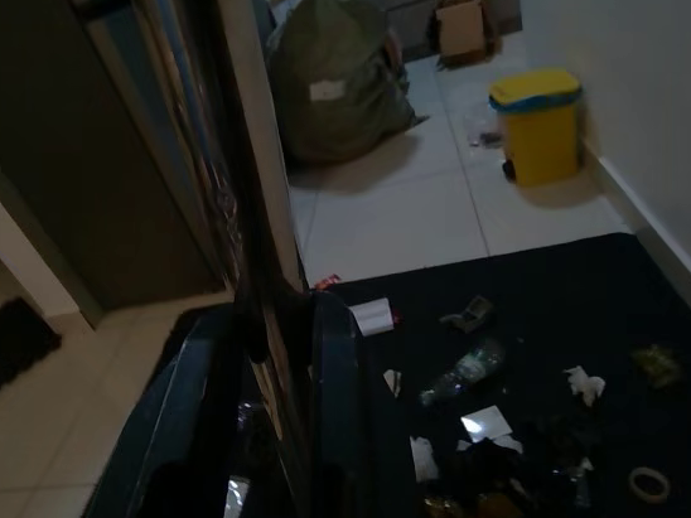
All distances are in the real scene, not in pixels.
Between point [653, 512] and point [682, 328], the distance is 325 mm.
distance from point [652, 514] to point [610, 444] is roughly 98 mm
Along the viewing axis, point [682, 328] lies beyond point [653, 512] by 194 mm.
Point [652, 514] is at a depth of 650 mm.
